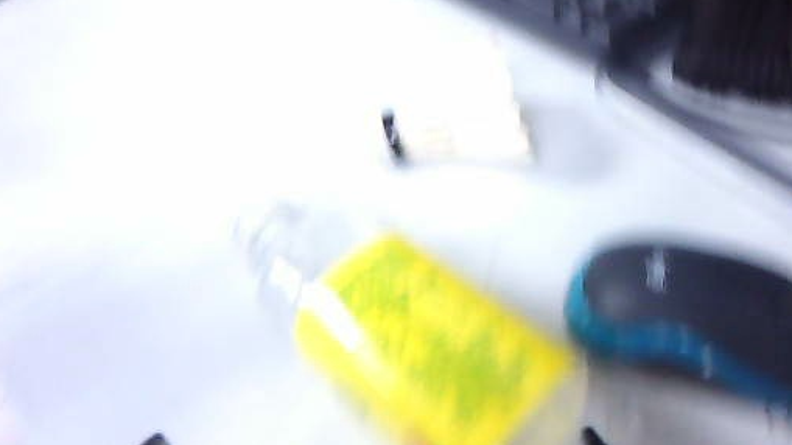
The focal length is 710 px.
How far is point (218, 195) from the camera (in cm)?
35.7
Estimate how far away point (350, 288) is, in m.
0.238
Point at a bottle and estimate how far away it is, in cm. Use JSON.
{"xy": [439, 377], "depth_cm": 21.4}
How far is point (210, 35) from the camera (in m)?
0.461
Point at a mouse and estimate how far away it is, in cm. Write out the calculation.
Location: (704, 324)
Edges: (689, 380), (727, 255)
Span in pixels = √((727 - 689)² + (380 - 255)²) = 131 px
True span ≈ 4.8 cm
Distance from the camera = focal length × true span / span in pixels = 710 × 4.8 / 131 = 26.0 cm
